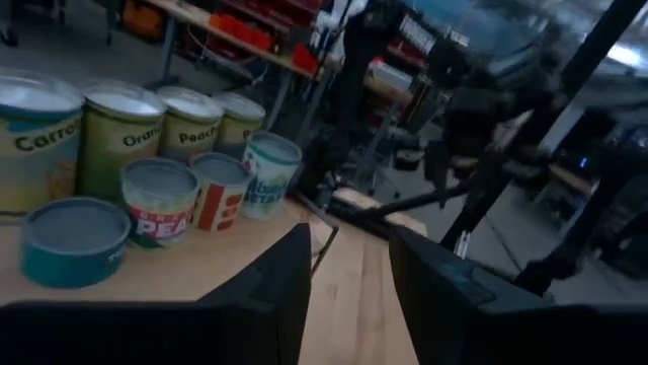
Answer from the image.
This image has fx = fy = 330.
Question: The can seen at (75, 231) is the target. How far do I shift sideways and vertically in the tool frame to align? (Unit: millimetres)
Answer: Left by 188 millimetres, down by 54 millimetres.

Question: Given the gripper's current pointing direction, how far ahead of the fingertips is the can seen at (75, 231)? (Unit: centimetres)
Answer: 10.8 centimetres.

